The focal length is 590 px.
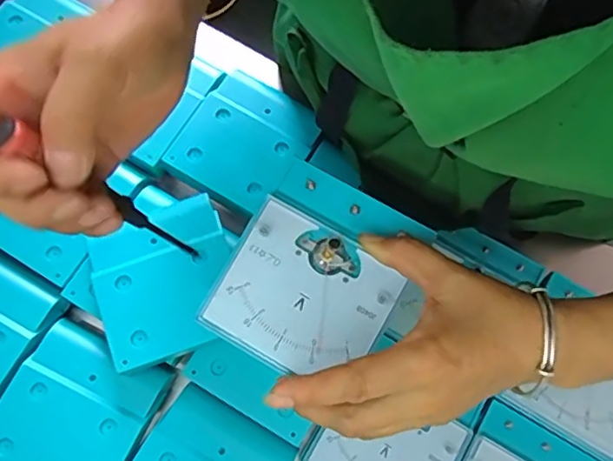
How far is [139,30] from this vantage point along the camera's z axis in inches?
10.11

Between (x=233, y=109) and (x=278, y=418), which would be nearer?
(x=278, y=418)

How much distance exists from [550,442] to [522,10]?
34.7 cm

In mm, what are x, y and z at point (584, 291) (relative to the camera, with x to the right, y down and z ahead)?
(225, 49, 475)

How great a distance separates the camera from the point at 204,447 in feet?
1.40

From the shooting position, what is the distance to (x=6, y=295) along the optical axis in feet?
1.49

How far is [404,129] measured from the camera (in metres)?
0.40

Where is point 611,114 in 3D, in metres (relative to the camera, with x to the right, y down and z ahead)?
(0.112, -0.043, 0.216)

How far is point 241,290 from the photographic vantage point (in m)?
0.34

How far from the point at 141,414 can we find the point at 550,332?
11.38 inches

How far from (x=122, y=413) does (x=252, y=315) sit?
16.1cm

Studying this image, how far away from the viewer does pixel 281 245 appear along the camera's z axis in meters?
0.34

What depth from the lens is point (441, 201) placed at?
0.45 meters

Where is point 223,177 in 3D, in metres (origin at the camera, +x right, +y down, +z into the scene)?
(-0.068, -0.044, 0.486)

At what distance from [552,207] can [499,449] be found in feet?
0.60

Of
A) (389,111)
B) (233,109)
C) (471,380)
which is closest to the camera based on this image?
(471,380)

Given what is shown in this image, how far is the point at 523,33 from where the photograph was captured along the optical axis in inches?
8.75

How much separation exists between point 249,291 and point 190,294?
103 millimetres

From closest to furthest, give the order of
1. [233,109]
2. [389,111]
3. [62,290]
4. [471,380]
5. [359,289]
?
1. [471,380]
2. [359,289]
3. [389,111]
4. [62,290]
5. [233,109]

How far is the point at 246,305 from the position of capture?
13.38 inches

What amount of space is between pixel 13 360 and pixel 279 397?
0.847 feet

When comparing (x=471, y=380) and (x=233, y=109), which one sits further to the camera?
(x=233, y=109)
